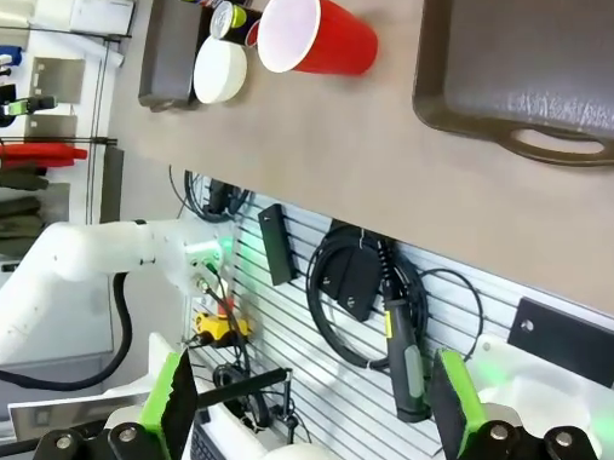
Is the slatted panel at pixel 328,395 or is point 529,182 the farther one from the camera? the slatted panel at pixel 328,395
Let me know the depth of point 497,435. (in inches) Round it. about 4 inches
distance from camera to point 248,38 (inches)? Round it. about 20 inches
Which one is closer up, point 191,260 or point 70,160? point 191,260
